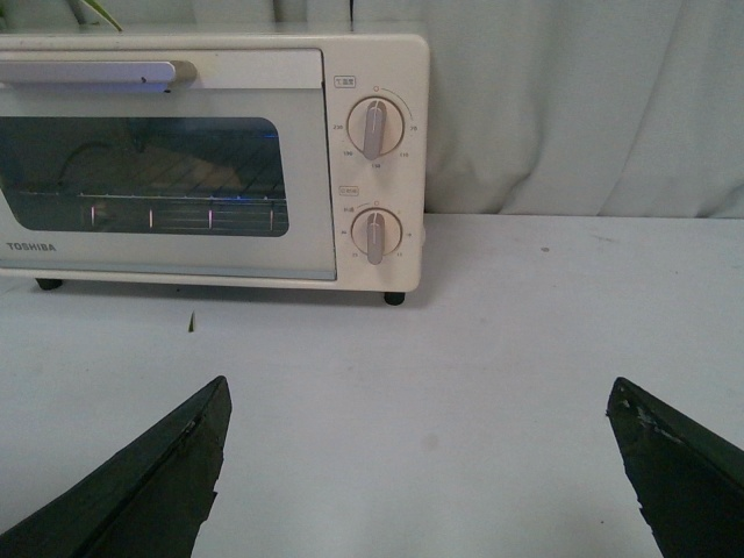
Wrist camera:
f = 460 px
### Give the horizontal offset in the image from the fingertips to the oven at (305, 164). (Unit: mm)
left by 54 mm

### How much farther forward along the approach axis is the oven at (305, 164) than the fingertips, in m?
0.232 m

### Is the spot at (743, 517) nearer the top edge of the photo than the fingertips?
no

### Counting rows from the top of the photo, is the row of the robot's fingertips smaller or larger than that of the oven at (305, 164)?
larger

